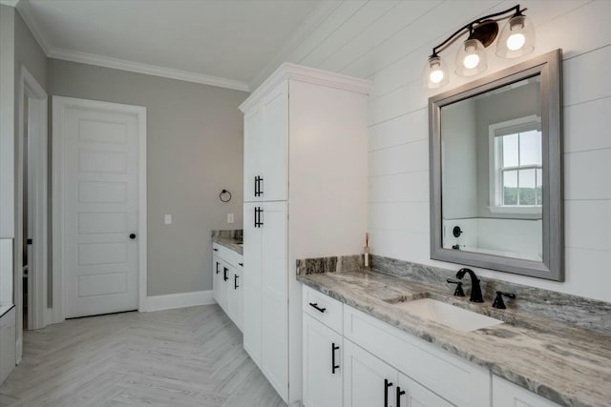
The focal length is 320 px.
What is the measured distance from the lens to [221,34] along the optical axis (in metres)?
3.14

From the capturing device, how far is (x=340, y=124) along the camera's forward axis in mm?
2162

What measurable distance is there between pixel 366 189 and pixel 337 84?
73cm

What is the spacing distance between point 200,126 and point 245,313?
99.2 inches

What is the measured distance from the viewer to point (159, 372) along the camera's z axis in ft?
8.19

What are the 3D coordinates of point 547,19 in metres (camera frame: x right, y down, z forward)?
(0.95, -0.72, 1.28)

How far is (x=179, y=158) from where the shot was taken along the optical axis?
4.01 meters

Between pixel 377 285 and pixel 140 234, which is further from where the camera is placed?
pixel 140 234

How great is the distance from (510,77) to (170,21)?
2828 mm

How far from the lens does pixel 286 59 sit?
3.37 m

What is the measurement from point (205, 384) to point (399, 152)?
2109 millimetres

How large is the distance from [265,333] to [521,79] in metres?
2.08

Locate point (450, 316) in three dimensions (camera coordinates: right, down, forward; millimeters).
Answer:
(681, 535, 1529)

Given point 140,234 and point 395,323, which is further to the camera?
point 140,234

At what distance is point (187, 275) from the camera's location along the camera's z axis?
4.04 m

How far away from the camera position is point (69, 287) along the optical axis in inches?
141

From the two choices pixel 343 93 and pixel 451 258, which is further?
pixel 343 93

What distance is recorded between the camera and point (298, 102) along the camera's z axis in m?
2.00

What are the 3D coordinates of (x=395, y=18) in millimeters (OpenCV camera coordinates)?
(560, -1150, 2016)

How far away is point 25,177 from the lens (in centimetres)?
430

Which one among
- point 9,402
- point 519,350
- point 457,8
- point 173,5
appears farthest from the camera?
point 173,5

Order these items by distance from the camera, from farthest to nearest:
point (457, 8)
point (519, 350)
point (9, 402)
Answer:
point (9, 402)
point (457, 8)
point (519, 350)

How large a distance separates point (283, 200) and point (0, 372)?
2.34m
